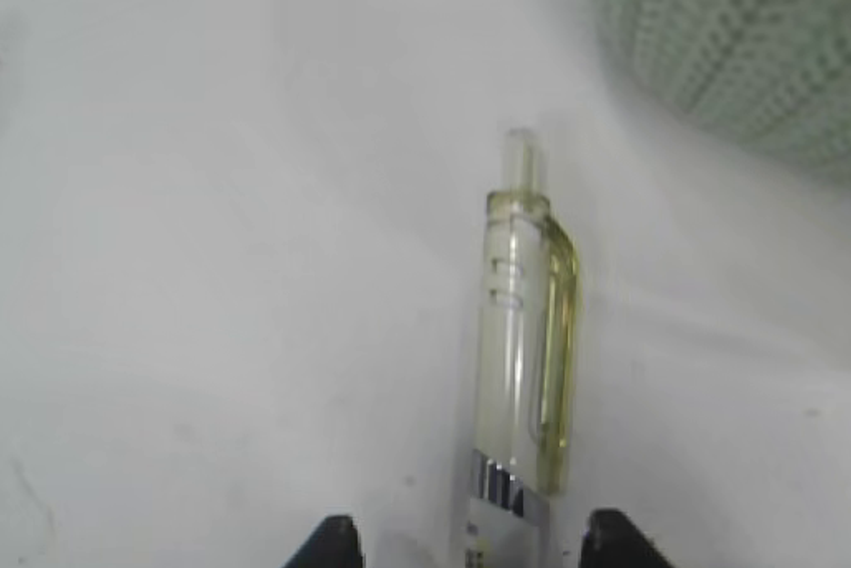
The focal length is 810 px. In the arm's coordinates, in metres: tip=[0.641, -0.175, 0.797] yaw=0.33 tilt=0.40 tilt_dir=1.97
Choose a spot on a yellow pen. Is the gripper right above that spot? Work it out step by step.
Yellow pen: at (514, 446)
Where the gripper would land: (465, 526)
Gap right in the picture ≈ 0.008 m
Gap up in the picture ≈ 0.013 m
Picture right, in the arm's axes = (cos(yaw), sin(yaw)) = (cos(0.33), sin(0.33)) = (0.946, 0.324)
Picture up, in the arm's axes = (-sin(yaw), cos(yaw)) = (-0.324, 0.946)
Move = gap right * picture right + gap up * picture up = 0.008 * (0.946, 0.324) + 0.013 * (-0.324, 0.946) = (0.003, 0.015) m
New position = tip + move = (0.641, -0.175) + (0.003, 0.015) = (0.644, -0.160) m
Length of the move = sqrt(0.003^2 + 0.015^2) = 0.015 m
Lined up (within 0.02 m)? 0.015 < 0.02, so yes
